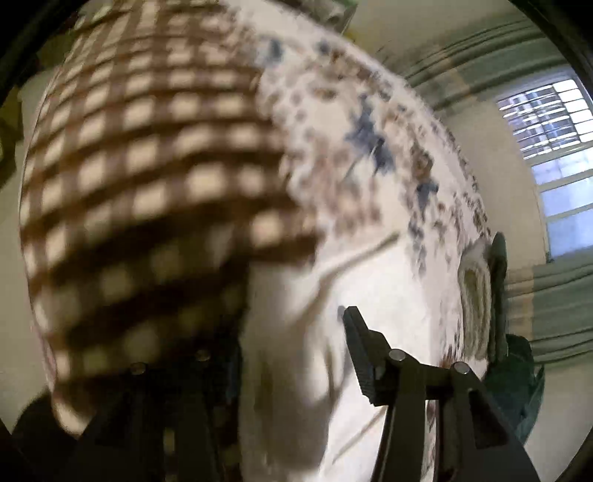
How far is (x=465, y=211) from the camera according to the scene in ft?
1.909

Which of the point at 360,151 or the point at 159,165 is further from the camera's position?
the point at 360,151

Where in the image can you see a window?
(556, 148)

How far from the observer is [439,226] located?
338 millimetres

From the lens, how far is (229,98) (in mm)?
137

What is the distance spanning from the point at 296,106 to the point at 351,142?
2.70 inches

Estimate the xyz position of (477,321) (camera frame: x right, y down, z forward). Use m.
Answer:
(0.467, 0.191, 0.435)

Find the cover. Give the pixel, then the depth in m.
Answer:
(352,122), 0.224 m

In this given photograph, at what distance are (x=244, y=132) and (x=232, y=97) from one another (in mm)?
34

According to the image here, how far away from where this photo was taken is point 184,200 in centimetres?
10.9

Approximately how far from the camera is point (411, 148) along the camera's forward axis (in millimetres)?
338

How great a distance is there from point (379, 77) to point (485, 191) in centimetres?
146.4

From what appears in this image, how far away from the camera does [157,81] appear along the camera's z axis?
0.102 meters

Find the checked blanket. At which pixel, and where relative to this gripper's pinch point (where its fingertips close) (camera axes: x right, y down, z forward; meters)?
(148, 167), offset (-0.079, -0.078, -0.032)

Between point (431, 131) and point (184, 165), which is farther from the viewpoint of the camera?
point (431, 131)

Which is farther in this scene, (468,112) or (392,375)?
(468,112)

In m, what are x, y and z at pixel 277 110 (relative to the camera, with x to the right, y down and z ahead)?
(-0.015, -0.110, 0.161)

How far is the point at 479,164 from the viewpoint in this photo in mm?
1220

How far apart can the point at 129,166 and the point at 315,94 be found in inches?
7.42

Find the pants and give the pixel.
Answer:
[370,296]

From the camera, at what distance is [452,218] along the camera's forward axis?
423mm
